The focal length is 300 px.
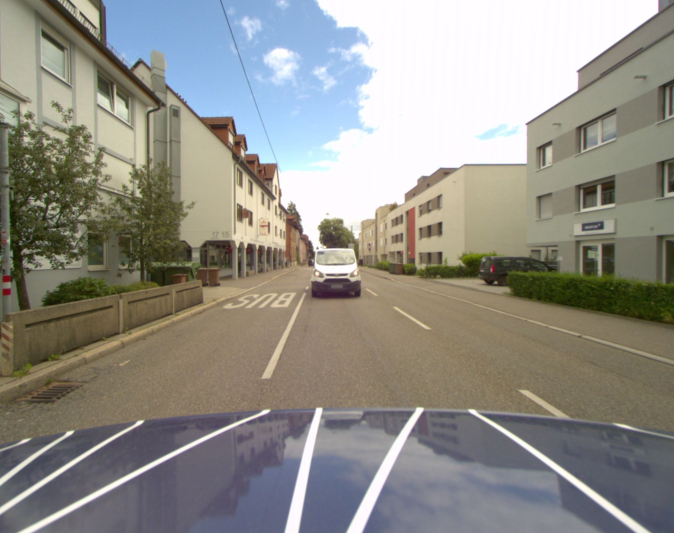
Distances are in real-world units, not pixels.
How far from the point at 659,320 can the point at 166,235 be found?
1515 centimetres

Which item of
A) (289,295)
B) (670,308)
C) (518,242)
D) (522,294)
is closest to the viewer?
(670,308)

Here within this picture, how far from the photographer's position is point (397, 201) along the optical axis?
5217 cm

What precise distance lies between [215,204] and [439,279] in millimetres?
16850

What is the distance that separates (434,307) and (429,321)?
2665mm

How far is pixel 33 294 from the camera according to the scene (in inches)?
296

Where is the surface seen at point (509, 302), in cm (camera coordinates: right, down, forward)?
(621, 131, 1126)

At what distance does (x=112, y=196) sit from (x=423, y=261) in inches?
1259

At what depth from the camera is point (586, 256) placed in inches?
593

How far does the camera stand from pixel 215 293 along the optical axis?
14.6m

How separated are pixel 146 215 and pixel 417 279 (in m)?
17.8

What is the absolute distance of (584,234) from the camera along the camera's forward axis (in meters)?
14.5

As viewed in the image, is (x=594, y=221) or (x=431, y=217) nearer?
(x=594, y=221)

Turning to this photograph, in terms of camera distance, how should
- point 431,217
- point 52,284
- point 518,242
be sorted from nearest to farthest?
point 52,284, point 518,242, point 431,217

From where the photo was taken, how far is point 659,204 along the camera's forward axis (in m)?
11.5

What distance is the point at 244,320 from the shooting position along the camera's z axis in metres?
8.37

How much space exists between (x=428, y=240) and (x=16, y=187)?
1319 inches

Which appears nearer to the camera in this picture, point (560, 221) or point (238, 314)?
point (238, 314)

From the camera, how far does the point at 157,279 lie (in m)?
12.9

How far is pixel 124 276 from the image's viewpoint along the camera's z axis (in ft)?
36.6

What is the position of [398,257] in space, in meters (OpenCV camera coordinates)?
(9.78, -1.53, 49.15)

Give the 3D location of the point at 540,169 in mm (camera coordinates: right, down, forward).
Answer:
(11316, -5462, 17336)

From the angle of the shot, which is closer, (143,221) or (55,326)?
(55,326)
